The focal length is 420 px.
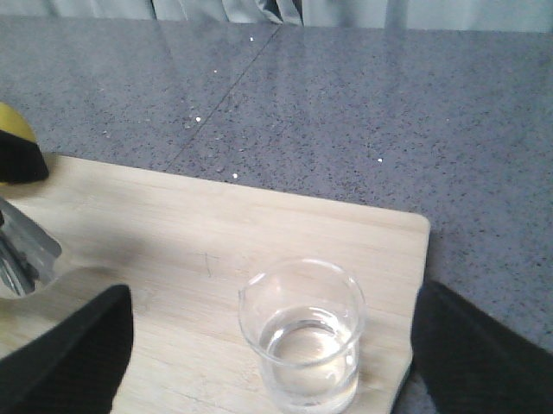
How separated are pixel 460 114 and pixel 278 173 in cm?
17.6

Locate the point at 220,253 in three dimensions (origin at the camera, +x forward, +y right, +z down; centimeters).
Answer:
(26.4, -3.7, 3.5)

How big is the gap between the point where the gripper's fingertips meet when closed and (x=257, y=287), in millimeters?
126

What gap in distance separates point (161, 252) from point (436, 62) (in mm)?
355

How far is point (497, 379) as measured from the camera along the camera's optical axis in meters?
0.08

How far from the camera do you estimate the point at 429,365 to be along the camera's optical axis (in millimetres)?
107

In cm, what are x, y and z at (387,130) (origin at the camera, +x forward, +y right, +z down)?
(37.5, 9.5, -6.0)

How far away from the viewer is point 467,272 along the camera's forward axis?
257mm

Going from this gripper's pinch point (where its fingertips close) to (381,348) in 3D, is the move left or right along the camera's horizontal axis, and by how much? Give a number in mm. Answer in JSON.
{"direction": "right", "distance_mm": 49}

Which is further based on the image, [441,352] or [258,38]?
[258,38]

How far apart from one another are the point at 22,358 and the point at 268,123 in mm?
342

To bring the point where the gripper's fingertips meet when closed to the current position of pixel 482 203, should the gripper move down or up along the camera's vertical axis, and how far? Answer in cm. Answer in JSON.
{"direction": "up", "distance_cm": 2.8}

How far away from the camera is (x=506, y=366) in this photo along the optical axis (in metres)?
0.07

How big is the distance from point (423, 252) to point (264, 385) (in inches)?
4.64

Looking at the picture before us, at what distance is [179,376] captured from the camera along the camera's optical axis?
20.8 cm

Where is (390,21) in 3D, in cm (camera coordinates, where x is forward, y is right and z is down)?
(54.3, 14.1, -22.5)

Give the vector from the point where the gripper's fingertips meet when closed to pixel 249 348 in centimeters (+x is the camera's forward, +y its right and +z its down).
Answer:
(9.7, -1.6, 4.5)

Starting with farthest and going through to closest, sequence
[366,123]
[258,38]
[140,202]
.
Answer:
[258,38] > [366,123] > [140,202]

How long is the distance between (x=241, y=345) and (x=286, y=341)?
0.02m

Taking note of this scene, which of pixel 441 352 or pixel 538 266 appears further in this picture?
pixel 538 266

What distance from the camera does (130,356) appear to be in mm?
109

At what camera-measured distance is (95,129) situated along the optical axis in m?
0.42

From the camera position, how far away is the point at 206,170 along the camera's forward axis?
35.9 centimetres

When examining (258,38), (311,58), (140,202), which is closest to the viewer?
(140,202)

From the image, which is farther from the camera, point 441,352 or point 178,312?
point 178,312

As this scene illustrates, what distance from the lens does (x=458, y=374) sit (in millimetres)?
93

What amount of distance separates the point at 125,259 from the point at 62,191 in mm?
99
